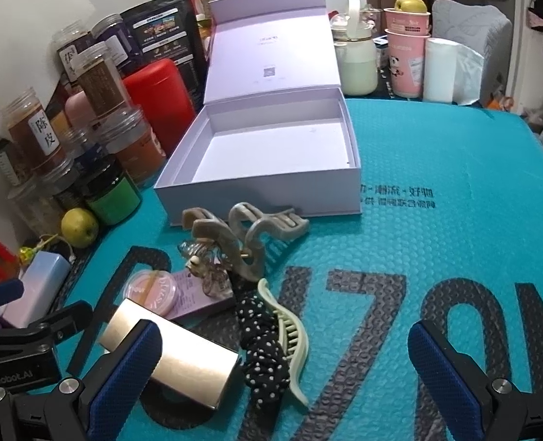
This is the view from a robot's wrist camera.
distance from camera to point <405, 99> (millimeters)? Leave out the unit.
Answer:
507
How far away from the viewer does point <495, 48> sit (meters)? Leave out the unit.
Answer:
0.43
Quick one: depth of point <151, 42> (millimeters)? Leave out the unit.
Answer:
444
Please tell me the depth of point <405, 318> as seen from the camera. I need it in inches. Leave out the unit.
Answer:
9
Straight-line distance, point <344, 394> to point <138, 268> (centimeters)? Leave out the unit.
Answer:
25
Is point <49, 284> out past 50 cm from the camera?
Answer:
no
